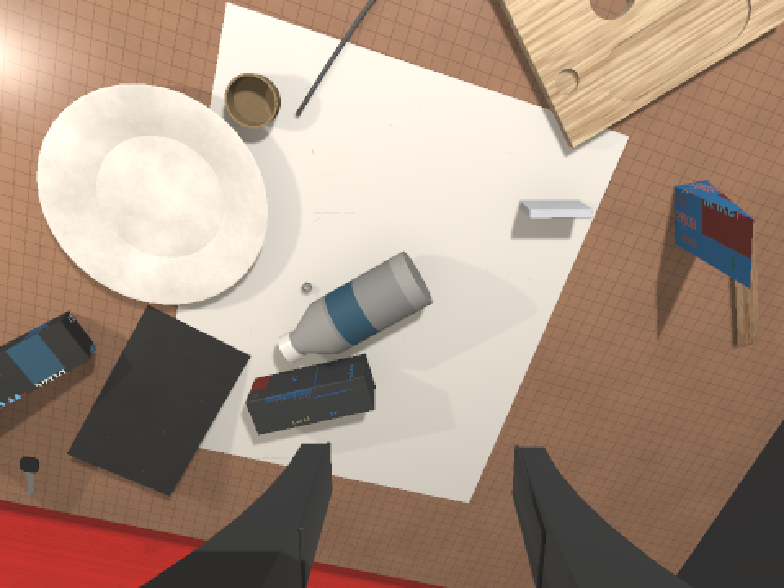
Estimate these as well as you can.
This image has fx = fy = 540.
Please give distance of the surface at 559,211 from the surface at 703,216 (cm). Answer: 13 centimeters
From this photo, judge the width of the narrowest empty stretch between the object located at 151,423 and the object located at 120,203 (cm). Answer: 2 centimeters
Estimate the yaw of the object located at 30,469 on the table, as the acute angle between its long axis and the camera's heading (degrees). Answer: 15°
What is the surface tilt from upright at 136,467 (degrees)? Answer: 79°
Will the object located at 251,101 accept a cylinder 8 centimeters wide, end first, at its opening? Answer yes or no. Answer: no
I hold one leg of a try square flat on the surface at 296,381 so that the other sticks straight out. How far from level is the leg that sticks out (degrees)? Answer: 0°
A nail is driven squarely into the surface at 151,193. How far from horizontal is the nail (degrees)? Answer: 90°
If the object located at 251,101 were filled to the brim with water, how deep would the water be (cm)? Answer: 2 centimeters
